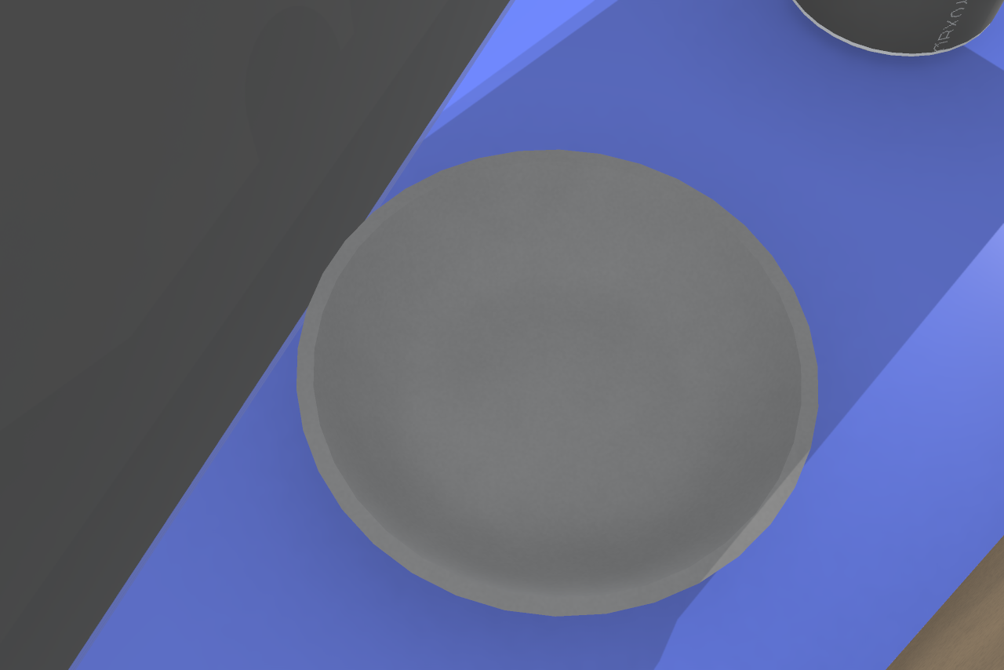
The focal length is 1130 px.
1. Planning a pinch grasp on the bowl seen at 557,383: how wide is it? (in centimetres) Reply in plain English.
That'd be about 9.2 centimeters.
